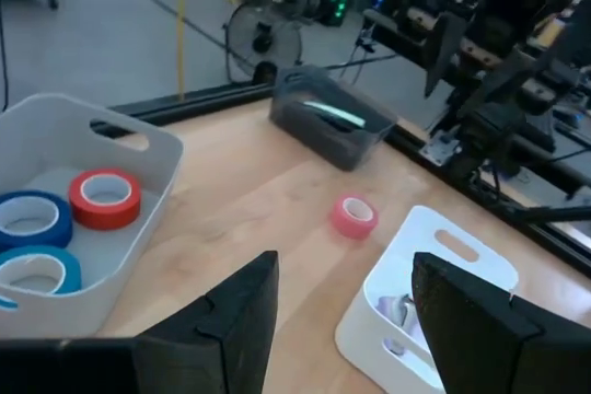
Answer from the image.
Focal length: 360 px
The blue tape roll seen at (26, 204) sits 31 cm from the gripper's fingertips.
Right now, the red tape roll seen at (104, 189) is 31 cm from the gripper tips.
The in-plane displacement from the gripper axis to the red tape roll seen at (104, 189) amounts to 21 cm to the left and 5 cm down.
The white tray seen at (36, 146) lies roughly 36 cm from the fingertips.
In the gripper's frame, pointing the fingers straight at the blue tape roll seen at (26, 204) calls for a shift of 25 cm to the left and 5 cm down.
